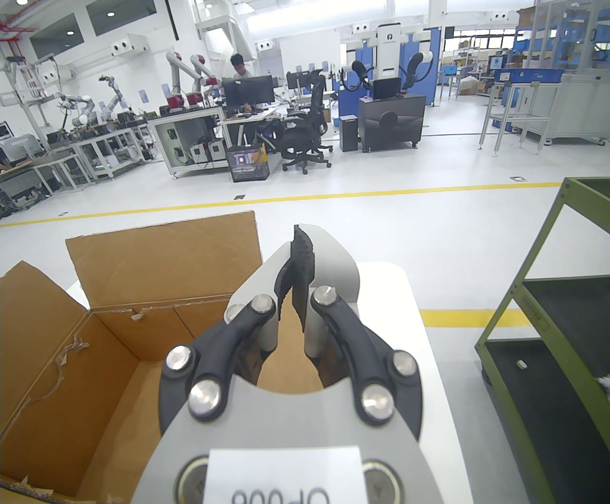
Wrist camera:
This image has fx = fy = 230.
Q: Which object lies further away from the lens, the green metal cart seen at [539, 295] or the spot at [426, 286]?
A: spot at [426, 286]
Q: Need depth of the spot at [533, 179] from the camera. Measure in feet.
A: 6.6
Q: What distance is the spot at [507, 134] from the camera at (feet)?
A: 10.6
